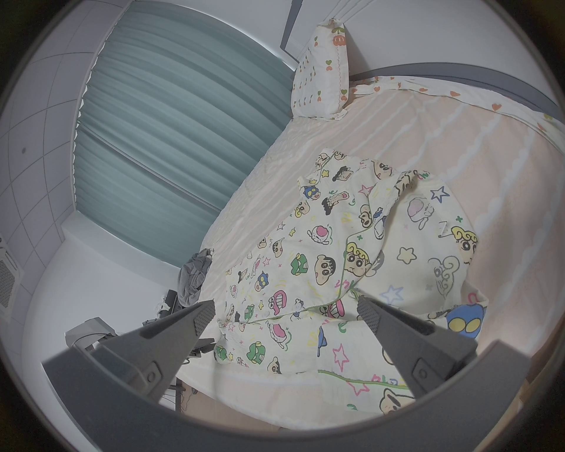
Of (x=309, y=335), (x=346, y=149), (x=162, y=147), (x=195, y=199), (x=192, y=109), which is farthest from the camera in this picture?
(x=195, y=199)

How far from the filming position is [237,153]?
142.7cm

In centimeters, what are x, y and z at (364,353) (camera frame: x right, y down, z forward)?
(7.3, 11.2, 9.9)

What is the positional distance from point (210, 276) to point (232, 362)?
1.916ft

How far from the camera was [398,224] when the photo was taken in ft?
0.560

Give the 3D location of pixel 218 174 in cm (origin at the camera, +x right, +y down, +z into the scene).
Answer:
(-69.3, -56.1, 153.2)

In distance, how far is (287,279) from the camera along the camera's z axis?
0.967 feet

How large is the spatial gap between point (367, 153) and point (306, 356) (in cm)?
39.1

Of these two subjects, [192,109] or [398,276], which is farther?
[192,109]

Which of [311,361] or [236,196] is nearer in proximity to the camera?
[311,361]

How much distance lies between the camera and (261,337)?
0.255 metres

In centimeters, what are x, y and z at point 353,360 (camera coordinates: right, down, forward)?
(6.6, 12.5, 10.5)

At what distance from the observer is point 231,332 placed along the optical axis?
31.4 centimetres

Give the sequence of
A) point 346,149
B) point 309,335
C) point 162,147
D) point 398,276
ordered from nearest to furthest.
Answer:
point 398,276, point 309,335, point 346,149, point 162,147

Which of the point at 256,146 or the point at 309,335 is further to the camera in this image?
the point at 256,146

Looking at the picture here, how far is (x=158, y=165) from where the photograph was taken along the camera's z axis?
4.376 ft

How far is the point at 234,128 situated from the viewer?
1.268 m

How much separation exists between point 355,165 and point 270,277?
11.79 inches

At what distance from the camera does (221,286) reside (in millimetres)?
573

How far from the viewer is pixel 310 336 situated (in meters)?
0.190

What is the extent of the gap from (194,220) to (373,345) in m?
2.139

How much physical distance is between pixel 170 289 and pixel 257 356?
2761 mm

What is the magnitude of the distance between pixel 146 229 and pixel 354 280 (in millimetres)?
2656
